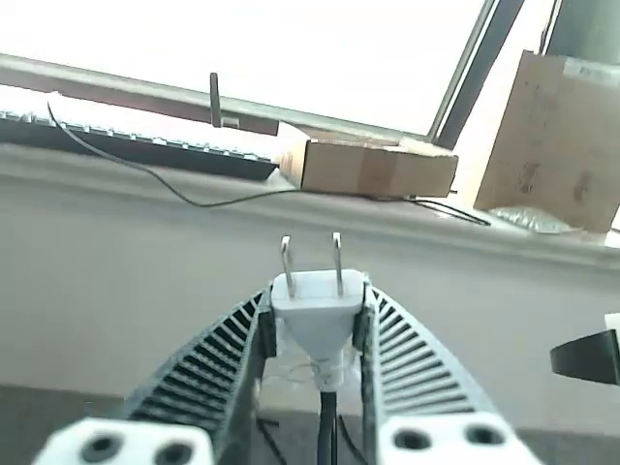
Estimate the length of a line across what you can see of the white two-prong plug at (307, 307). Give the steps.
Physical size ~ 2.5 cm
Edges: (271, 300), (354, 317)
Size in pixels = sqrt((354 - 271)**2 + (317 - 300)**2) = 85 px
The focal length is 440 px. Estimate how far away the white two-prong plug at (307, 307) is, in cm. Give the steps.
Depth = focal length * physical size / size in pixels = 440 * 2.5 / 85 = 12.9 cm
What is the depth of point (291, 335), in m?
0.13
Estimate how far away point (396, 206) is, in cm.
50.4
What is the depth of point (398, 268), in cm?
51.8
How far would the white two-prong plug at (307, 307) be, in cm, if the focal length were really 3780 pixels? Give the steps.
Depth = focal length * physical size / size in pixels = 3780 * 2.5 / 85 = 111.2 cm
